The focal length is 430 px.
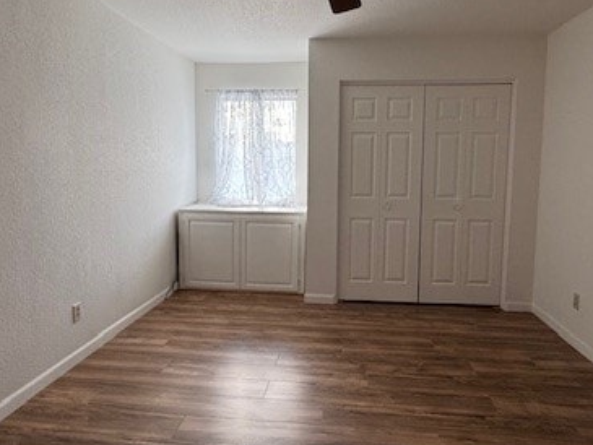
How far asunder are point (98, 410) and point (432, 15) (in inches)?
128

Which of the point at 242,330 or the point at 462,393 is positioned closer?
the point at 462,393

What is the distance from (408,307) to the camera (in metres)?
3.93

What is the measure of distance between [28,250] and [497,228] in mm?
3542

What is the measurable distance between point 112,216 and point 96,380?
1.15 metres

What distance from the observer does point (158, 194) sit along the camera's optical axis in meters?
3.96

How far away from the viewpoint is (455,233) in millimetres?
3872

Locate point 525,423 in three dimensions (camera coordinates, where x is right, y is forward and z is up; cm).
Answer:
(113, 215, -98)

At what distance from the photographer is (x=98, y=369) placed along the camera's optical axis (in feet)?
9.00

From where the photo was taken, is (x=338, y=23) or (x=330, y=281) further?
(x=330, y=281)

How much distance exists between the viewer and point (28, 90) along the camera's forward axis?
7.59ft

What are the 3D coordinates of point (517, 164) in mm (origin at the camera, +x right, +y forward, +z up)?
(1896, 3639, 500)

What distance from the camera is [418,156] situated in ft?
12.5

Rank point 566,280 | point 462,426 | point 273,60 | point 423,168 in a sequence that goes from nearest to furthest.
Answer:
point 462,426 < point 566,280 < point 423,168 < point 273,60

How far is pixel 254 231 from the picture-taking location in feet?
14.0

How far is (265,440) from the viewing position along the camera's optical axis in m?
2.02

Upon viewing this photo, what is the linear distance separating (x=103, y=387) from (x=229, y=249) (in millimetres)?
1964

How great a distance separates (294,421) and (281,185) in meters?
2.81

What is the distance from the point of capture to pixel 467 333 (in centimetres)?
331

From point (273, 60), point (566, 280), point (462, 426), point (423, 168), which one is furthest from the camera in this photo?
point (273, 60)

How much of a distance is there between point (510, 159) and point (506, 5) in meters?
1.34

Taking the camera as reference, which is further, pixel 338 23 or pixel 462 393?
pixel 338 23

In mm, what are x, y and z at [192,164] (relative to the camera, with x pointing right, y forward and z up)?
(-1126, 4733, 638)
